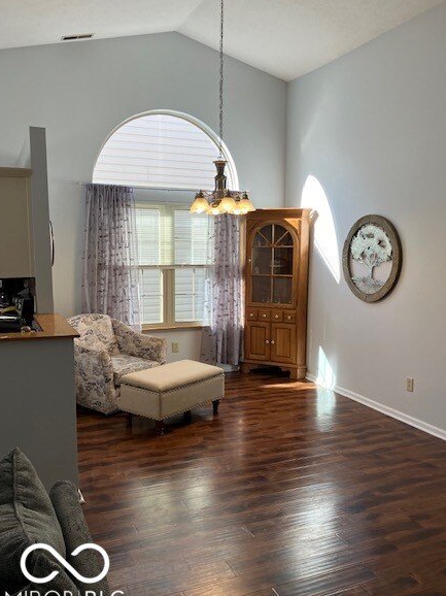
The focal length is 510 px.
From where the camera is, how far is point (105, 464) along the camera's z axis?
359cm

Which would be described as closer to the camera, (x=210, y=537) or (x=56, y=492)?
(x=56, y=492)

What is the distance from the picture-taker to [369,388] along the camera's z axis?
16.4ft

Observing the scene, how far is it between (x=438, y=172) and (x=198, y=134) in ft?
9.36

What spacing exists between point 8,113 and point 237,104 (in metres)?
2.52

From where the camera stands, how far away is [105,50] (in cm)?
533

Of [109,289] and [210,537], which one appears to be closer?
[210,537]

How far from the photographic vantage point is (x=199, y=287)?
241 inches

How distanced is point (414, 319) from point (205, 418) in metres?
2.03

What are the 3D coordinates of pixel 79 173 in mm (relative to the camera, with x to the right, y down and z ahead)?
(-1490, -1291, 5332)

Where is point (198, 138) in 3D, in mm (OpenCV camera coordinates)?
(-287, -1846, 5959)

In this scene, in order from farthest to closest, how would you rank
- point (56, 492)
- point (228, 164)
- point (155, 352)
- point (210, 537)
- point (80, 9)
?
point (228, 164) → point (155, 352) → point (80, 9) → point (210, 537) → point (56, 492)

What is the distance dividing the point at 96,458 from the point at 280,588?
1839 mm

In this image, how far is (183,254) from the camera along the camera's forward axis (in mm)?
5986

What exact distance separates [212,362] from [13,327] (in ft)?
10.1

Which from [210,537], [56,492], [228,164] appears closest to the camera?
[56,492]

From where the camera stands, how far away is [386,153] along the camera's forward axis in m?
4.68

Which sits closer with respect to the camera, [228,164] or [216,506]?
[216,506]

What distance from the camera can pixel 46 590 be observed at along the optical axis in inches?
37.3

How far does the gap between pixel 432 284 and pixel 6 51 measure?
4.47 meters

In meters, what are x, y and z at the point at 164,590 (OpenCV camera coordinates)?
(-0.26, 1.31, 2.27)

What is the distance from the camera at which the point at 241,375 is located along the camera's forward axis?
20.0ft

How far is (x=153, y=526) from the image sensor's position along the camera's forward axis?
280cm
